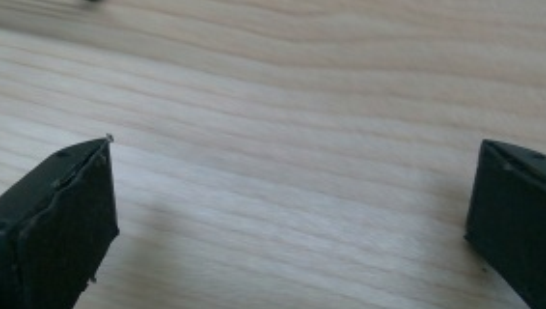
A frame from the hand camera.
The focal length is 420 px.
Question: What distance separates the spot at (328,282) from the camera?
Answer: Maybe 10.2 cm.

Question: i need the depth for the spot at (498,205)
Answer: The spot at (498,205) sits about 8.1 cm away.

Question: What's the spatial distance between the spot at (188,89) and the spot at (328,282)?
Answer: The distance is about 6.5 cm.

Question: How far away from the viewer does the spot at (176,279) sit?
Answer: Maybe 10.4 cm.

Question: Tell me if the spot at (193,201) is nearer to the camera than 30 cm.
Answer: Yes.

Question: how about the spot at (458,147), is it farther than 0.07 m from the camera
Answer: Yes.

